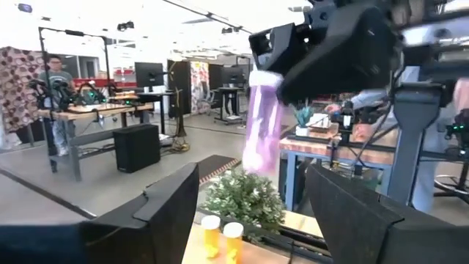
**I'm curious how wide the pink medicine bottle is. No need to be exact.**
15 millimetres

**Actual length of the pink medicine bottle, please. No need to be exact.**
46 millimetres

